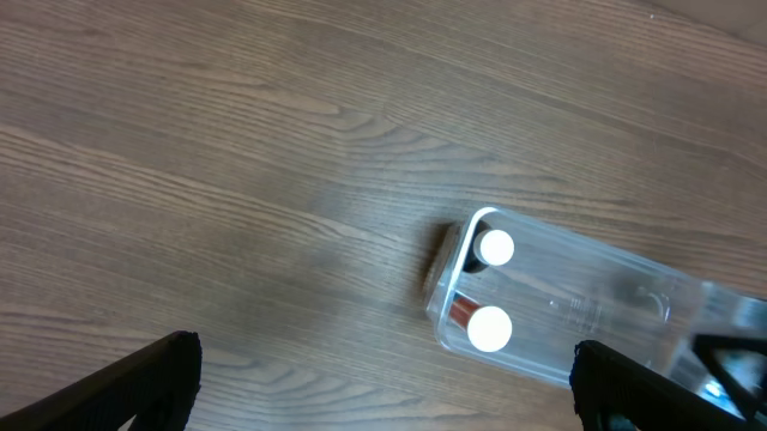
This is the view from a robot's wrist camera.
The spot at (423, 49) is 0 cm above the table.
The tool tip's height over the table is 33 cm.
